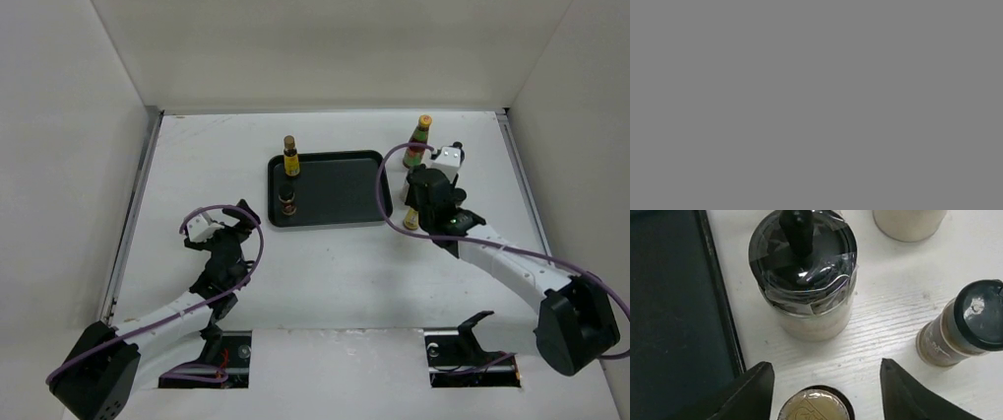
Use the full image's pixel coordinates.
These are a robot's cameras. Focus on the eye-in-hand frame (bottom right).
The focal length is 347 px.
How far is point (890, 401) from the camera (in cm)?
12.2
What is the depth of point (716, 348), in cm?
29.1
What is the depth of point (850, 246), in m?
0.195
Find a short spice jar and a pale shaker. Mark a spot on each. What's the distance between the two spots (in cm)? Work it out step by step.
Short spice jar: pixel (976, 323), depth: about 18.7 cm
Pale shaker: pixel (803, 271), depth: about 18.4 cm
Gap across the image: about 9.7 cm
Depth gap = 18.7 - 18.4 = 0.3 cm
Distance = sqrt(gap across the image^2 + depth gap^2) = sqrt(9.7^2 + 0.3^2) = 9.7 cm
